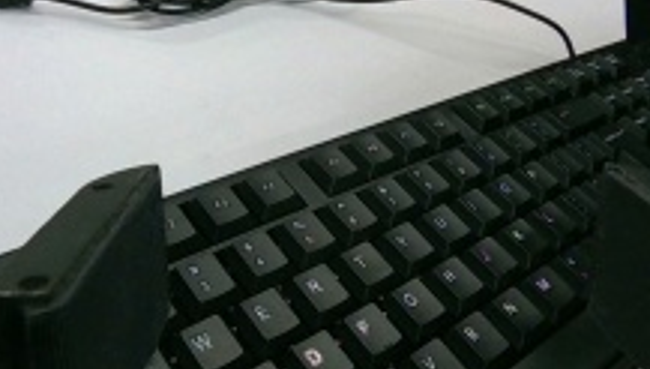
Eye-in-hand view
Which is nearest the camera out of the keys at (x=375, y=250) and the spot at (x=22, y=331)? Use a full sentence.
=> In the depth comparison of the keys at (x=375, y=250) and the spot at (x=22, y=331), the closer one is the spot at (x=22, y=331).
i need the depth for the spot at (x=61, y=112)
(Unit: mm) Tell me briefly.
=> The scene depth at the spot at (x=61, y=112) is 256 millimetres.
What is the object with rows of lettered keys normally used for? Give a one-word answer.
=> Typing
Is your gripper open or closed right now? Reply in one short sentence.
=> My gripper is open.
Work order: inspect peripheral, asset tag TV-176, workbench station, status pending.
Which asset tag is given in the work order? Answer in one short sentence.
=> The asset tag is TV-176.
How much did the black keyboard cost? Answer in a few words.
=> Can't tell from the photo.
